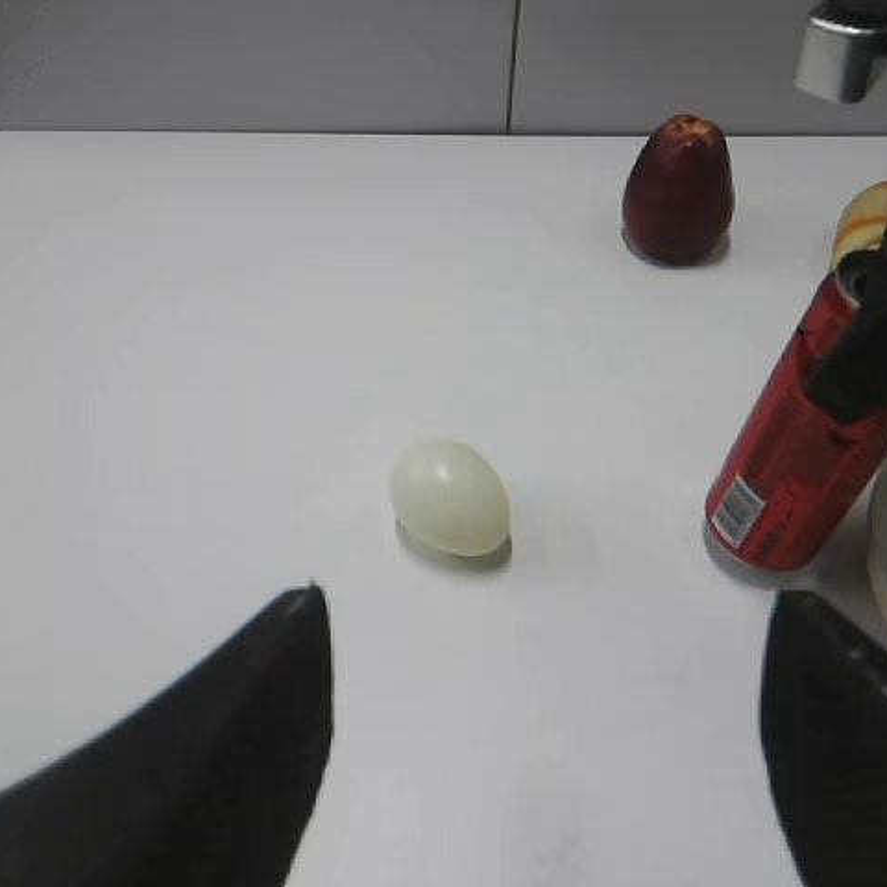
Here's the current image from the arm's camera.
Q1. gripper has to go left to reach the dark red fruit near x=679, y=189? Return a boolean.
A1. False

